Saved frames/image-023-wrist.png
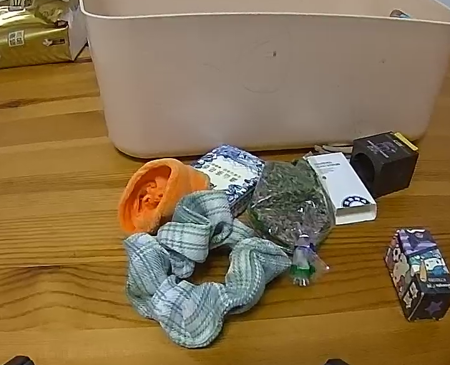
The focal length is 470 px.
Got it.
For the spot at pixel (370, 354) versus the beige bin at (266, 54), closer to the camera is the spot at pixel (370, 354).
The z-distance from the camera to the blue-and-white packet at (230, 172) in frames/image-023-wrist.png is 12.1 inches.
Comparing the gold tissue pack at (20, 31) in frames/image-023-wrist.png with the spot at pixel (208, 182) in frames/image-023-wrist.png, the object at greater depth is the gold tissue pack at (20, 31) in frames/image-023-wrist.png.
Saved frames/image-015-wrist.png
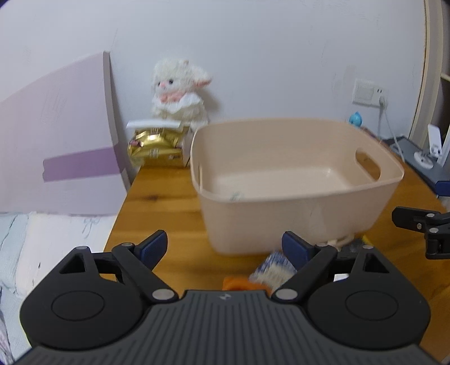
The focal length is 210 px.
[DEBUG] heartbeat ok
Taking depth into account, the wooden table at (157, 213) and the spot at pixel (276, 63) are 20.4 inches apart.
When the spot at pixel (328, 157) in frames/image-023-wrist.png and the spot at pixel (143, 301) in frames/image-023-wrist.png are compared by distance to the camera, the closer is the spot at pixel (143, 301) in frames/image-023-wrist.png.
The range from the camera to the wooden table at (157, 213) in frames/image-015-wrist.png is 13.8 inches.
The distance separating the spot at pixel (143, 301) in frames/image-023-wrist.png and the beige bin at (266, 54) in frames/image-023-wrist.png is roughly 6.8 inches.
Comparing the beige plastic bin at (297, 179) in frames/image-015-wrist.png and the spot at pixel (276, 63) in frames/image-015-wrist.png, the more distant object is the spot at pixel (276, 63) in frames/image-015-wrist.png.
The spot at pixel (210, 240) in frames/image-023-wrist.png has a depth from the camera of 9.4 inches.
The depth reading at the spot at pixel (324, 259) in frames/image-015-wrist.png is 3.2 inches.
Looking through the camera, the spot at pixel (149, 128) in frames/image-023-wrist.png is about 12.9 inches away.
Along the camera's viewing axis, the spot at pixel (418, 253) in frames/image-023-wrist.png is 9.9 inches out.
